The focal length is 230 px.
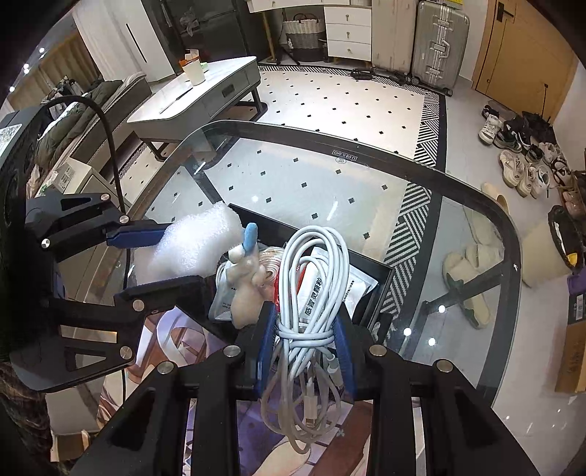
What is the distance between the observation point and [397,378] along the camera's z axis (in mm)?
64

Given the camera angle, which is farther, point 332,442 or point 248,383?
point 332,442

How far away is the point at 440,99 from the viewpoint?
3.429 ft

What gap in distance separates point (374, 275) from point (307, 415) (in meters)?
0.127

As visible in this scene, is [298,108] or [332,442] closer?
[332,442]

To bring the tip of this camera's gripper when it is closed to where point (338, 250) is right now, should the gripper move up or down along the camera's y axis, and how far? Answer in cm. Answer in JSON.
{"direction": "up", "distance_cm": 3.8}

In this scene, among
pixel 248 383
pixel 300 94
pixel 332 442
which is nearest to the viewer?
pixel 248 383

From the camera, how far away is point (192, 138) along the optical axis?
0.414 metres

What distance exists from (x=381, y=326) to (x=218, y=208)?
0.519 feet

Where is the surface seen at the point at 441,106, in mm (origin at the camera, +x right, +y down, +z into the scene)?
(883, -953, 1012)

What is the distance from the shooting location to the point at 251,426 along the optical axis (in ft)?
0.637

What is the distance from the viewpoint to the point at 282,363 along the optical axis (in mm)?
108

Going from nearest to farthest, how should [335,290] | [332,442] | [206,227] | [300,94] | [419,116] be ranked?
[335,290] → [206,227] → [332,442] → [419,116] → [300,94]

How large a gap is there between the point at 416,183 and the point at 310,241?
11.27 inches

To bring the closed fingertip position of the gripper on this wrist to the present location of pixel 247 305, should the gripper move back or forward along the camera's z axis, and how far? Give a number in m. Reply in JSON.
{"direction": "forward", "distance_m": 0.072}

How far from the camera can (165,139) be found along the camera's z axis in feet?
2.704

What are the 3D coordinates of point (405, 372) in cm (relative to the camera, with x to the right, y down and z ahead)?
(3.6, 4.2, 6.6)

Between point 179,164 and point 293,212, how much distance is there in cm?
42.6

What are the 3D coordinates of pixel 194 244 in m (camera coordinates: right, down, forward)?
(-0.070, -0.006, 0.132)

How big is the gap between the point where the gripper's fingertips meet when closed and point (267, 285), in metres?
0.095

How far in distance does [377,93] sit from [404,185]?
806 mm

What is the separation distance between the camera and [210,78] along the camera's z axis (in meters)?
0.757

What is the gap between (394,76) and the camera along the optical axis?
115.2 cm

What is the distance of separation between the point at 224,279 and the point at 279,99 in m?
1.345

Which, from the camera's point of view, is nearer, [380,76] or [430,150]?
[430,150]

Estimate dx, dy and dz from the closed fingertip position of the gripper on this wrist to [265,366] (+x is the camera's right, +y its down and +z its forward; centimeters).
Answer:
(-1.7, 1.0, -4.6)

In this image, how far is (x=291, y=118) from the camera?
103.5cm
